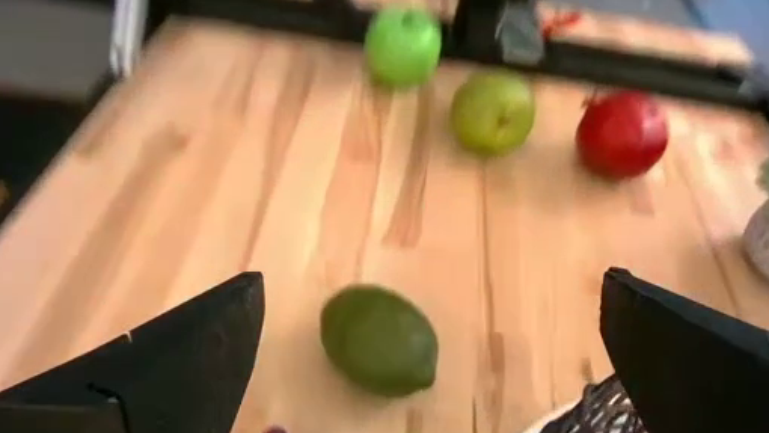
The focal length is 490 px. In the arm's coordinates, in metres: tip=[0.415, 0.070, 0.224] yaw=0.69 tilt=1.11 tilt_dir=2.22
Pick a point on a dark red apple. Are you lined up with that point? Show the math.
Dark red apple: at (620, 133)
Going straight down, the gripper lands: below the picture
Error right in the picture ≈ 0.208 m
Error up in the picture ≈ 0.293 m
Picture right, in the arm's axes = (cos(yaw), sin(yaw)) = (cos(0.69), sin(0.69)) = (0.771, 0.637)
Picture up, in the arm's axes = (-sin(yaw), cos(yaw)) = (-0.637, 0.771)
Move = error right × picture right + error up × picture up = 0.208 × (0.771, 0.637) + 0.293 × (-0.637, 0.771) = (-0.026, 0.358) m
Target = tip + move = (0.415, 0.070) + (-0.026, 0.358) = (0.389, 0.428) m
Length of the move = √((-0.026)² + 0.358²) = 0.359 m
Lined up (within 0.02 m)? 0.359 ≥ 0.02, so no
